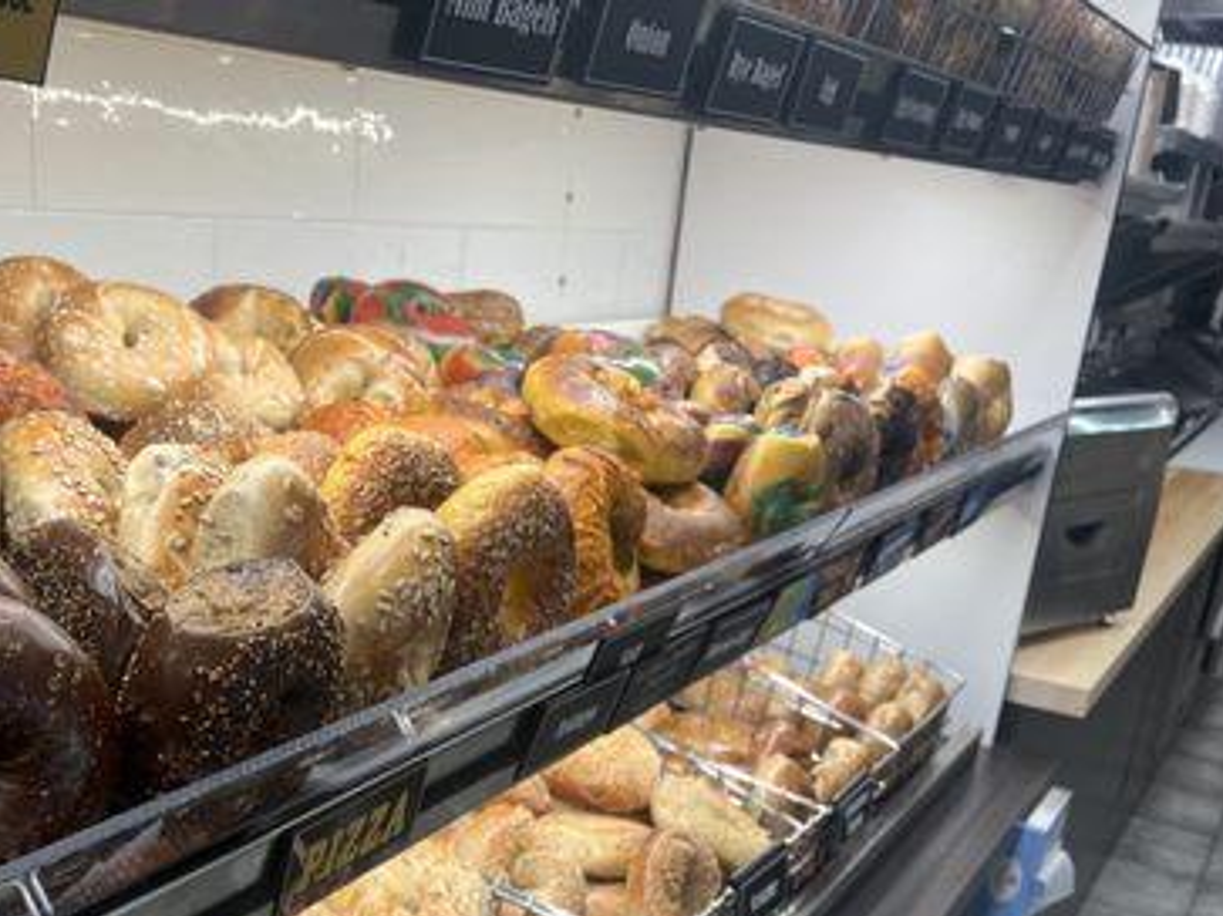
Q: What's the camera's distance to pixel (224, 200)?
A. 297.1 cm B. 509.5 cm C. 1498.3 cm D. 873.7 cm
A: A
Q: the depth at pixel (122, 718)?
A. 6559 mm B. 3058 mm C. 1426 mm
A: C
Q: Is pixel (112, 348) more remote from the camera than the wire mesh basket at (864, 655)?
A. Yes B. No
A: B
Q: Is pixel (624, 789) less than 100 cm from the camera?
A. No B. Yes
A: A
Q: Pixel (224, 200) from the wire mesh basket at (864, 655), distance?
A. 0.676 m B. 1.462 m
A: B
